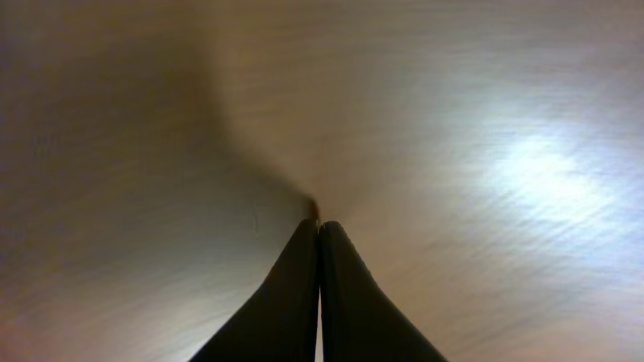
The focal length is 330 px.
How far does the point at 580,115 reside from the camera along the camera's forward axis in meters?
0.088

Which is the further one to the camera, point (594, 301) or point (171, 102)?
point (594, 301)

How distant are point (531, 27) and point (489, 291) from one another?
3.16 inches

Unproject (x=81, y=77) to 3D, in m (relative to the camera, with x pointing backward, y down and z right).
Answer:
(-0.085, -0.027, -0.063)

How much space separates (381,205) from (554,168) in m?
0.051

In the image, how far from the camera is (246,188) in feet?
0.313

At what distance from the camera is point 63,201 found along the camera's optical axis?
0.319 feet

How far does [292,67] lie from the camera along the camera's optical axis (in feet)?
0.272

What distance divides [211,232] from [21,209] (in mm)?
58

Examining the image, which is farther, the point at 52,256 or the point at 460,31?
the point at 52,256

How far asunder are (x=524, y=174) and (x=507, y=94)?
25 mm

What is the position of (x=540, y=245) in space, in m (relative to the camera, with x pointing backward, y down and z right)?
(-0.102, 0.021, 0.070)

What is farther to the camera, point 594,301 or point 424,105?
point 594,301

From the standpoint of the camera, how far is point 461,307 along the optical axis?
0.111m

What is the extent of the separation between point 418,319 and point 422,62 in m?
0.084

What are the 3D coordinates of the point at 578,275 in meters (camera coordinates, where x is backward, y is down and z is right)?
(-0.106, 0.031, 0.085)

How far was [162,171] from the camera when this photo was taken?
0.307ft

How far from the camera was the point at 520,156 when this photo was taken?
92 mm

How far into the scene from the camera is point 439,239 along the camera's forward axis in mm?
101

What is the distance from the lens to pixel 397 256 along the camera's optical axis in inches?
4.07
